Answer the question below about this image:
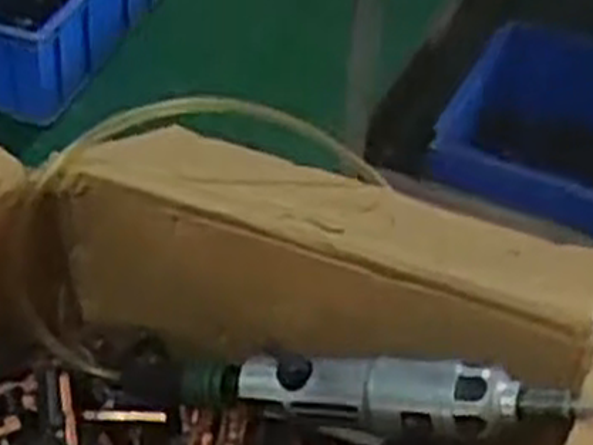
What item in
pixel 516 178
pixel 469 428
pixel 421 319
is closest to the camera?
pixel 469 428

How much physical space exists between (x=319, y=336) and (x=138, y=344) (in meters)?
0.123

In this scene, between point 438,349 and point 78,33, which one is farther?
point 78,33

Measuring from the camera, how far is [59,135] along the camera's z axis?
157.5 cm

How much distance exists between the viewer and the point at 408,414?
55.3 centimetres

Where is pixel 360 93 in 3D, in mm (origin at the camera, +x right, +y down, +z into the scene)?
(75, -153, 1323)

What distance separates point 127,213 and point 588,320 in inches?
10.20

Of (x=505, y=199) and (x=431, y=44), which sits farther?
(x=431, y=44)

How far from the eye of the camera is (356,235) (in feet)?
2.018

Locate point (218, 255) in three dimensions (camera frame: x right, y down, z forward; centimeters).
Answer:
(-4.5, 1.9, 63.2)

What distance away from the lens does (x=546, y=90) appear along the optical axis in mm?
1452

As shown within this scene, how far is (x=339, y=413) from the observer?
57.8 centimetres

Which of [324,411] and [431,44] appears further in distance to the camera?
[431,44]

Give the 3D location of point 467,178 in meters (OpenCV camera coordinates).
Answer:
(0.186, -0.048, 1.224)

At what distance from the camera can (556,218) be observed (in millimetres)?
1211

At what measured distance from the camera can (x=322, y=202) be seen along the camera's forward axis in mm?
686

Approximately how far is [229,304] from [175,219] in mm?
67

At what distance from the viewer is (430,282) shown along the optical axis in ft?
1.904

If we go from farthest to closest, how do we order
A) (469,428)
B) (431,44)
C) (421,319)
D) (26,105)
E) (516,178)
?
(26,105)
(431,44)
(516,178)
(421,319)
(469,428)

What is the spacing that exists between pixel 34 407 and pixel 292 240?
0.197 metres

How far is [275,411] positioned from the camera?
593 mm

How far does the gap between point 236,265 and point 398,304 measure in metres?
0.096

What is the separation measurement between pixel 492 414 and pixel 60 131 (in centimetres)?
113.0
